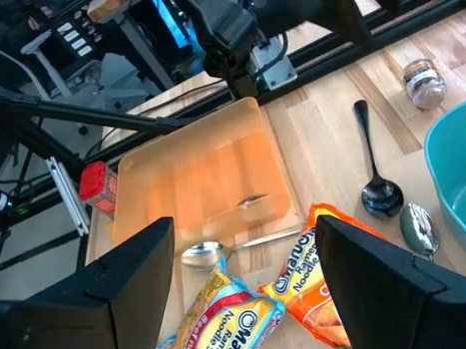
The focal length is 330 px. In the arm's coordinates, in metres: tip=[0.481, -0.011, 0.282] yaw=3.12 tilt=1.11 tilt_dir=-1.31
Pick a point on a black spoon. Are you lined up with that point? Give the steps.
Black spoon: at (371, 159)
Going straight down, the gripper lands: below the image
Offset right in the image ≈ 0.054 m
Offset up in the image ≈ 0.228 m
Image right, in the arm's axes = (cos(yaw), sin(yaw)) = (cos(3.12), sin(3.12)) = (-1.000, 0.022)
Image up, in the arm's axes = (-sin(yaw), cos(yaw)) = (-0.022, -1.000)
Move = offset right × image right + offset up × image up = 0.054 × (-1.000, 0.022) + 0.228 × (-0.022, -1.000) = (-0.059, -0.227) m
Target = tip + move = (0.481, -0.011) + (-0.059, -0.227) = (0.422, -0.238) m
Distance to move = √((-0.059)² + (-0.227)²) = 0.235 m
Lined up (within 0.02 m)? 0.235 ≥ 0.02, so no
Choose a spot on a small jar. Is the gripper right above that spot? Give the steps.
Small jar: at (423, 81)
Going straight down, the gripper lands: below the image
Offset right in the image ≈ 0.142 m
Offset up in the image ≈ 0.296 m
Image right, in the arm's axes = (cos(yaw), sin(yaw)) = (cos(3.12), sin(3.12)) = (-1.000, 0.022)
Image up, in the arm's axes = (-sin(yaw), cos(yaw)) = (-0.022, -1.000)
Move = offset right × image right + offset up × image up = 0.142 × (-1.000, 0.022) + 0.296 × (-0.022, -1.000) = (-0.149, -0.293) m
Target = tip + move = (0.481, -0.011) + (-0.149, -0.293) = (0.332, -0.304) m
Distance to move = √((-0.149)² + (-0.293)²) = 0.329 m
Lined up (within 0.02 m)? 0.329 ≥ 0.02, so no
